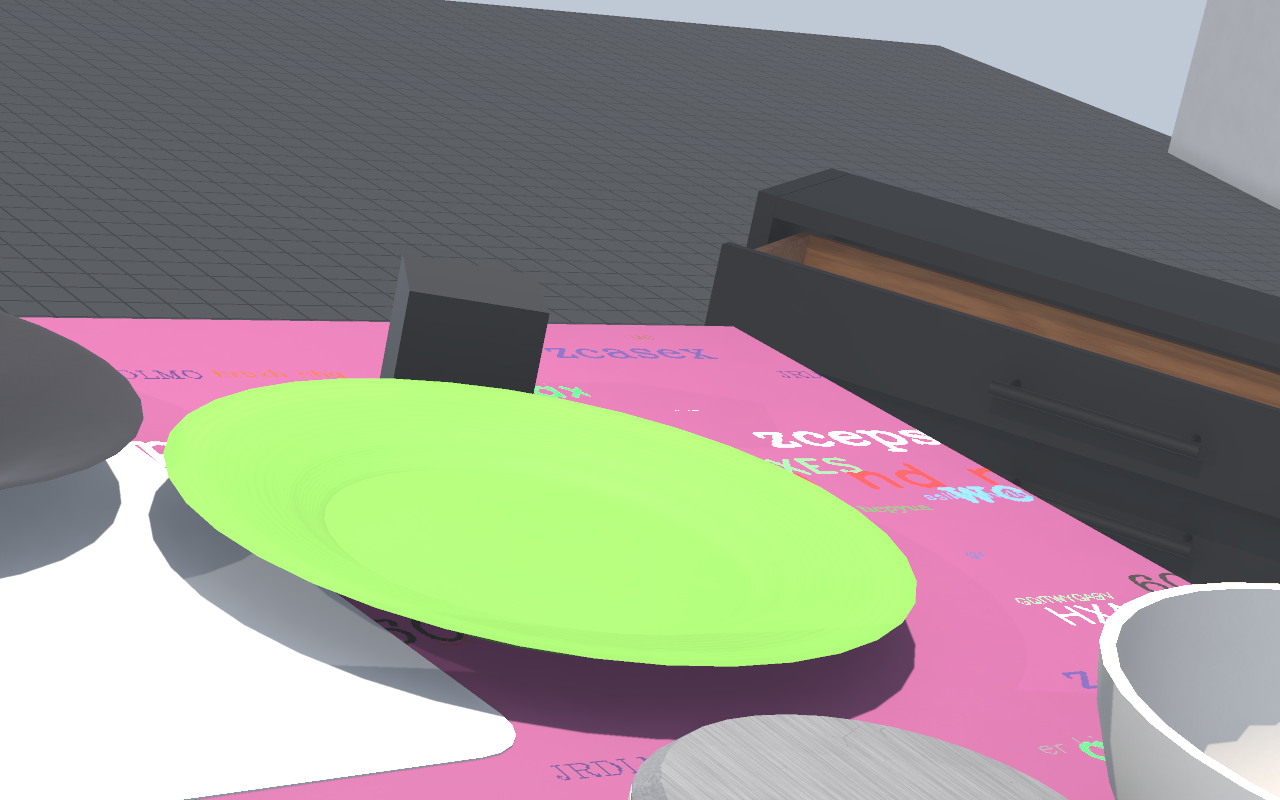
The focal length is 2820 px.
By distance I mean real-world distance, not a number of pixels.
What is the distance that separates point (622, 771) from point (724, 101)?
492.0cm

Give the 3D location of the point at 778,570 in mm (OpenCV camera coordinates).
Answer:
(32, 39, 642)

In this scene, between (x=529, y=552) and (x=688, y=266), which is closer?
(x=529, y=552)

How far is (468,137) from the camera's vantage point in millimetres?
4627

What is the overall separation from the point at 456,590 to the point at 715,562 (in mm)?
75

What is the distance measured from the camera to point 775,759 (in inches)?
18.49

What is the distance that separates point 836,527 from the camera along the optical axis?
664 millimetres

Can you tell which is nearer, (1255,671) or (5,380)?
(1255,671)

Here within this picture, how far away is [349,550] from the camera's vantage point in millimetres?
610

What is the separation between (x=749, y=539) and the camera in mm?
660

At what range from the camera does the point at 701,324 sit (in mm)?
3784

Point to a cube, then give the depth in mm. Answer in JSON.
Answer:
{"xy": [465, 325], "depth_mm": 706}

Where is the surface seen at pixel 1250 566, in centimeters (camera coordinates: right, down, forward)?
(45.5, 12.4, 210.0)

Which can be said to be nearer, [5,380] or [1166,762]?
[1166,762]

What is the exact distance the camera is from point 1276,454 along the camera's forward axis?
6.556 feet

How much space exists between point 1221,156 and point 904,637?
17.094 feet

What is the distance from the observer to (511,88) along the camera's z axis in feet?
16.752

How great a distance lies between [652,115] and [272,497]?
14.929 ft
